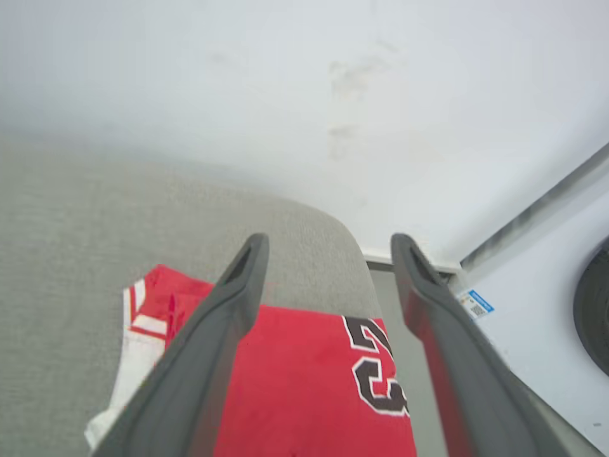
Prompt: Give an estimate of the distance between the grey desk at (17, 254) and the small blue label at (475, 303). In metres, please. Format: JSON
Response: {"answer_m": 0.921}

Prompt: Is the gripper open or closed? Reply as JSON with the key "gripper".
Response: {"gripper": "open"}

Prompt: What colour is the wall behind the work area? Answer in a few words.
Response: White, with some faint marks

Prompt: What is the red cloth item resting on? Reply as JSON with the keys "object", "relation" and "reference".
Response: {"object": "red cloth item", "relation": "on", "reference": "grey surface"}

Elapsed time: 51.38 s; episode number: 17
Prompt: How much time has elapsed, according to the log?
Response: The elapsed time is 51.38 s.

